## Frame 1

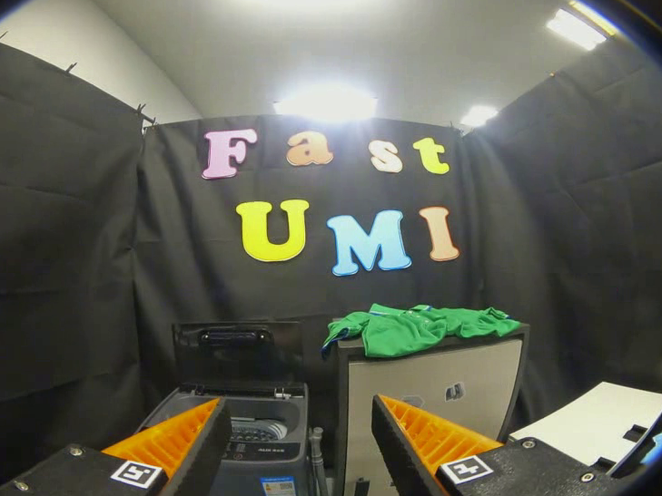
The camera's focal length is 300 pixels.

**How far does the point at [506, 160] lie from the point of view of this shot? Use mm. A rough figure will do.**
1318

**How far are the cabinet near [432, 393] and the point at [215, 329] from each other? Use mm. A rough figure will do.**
555

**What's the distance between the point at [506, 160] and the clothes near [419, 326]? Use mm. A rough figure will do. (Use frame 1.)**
1305

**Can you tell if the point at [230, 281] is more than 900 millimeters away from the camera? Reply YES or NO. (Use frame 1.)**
YES

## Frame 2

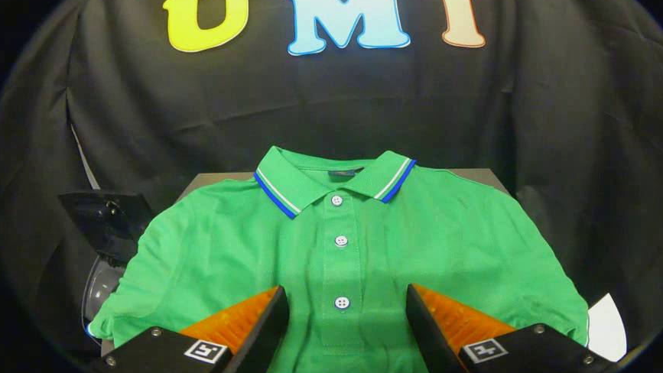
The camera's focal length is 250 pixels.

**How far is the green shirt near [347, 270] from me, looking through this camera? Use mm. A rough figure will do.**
172

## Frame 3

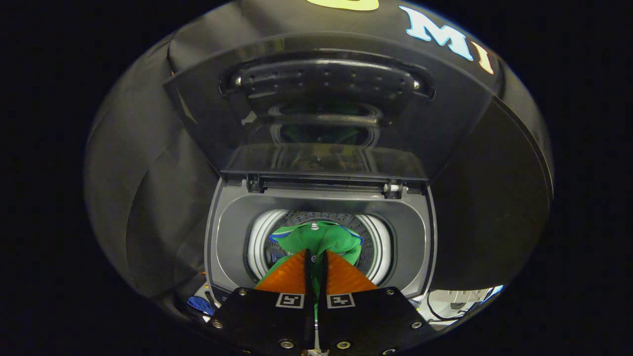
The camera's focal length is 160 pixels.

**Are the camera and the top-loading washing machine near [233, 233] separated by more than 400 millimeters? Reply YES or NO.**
NO

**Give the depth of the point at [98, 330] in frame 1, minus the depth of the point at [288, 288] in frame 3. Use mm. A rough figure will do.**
679

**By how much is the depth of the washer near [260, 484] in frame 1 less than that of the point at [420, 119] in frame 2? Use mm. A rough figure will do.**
383

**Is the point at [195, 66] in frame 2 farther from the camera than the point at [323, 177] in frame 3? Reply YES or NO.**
YES

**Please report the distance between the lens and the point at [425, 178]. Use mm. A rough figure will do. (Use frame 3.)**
239

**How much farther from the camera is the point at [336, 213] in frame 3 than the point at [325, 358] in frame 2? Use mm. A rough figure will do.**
188

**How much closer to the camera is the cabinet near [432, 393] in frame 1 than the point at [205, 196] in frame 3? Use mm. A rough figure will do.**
112

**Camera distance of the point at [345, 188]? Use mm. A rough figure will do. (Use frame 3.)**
263

